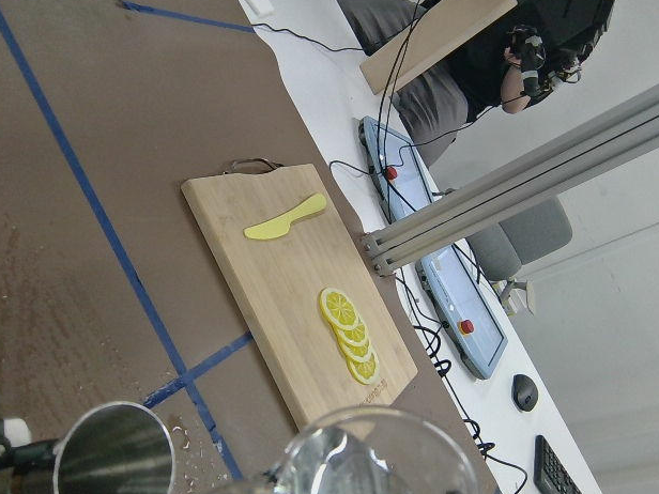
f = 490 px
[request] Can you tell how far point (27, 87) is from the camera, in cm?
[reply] around 43.1cm
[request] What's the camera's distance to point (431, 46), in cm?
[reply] around 123.1cm
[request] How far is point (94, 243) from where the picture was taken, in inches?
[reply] around 16.4in
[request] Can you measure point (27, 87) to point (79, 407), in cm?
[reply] around 27.9cm
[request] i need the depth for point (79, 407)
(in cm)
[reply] around 35.5cm
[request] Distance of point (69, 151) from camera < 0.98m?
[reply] yes
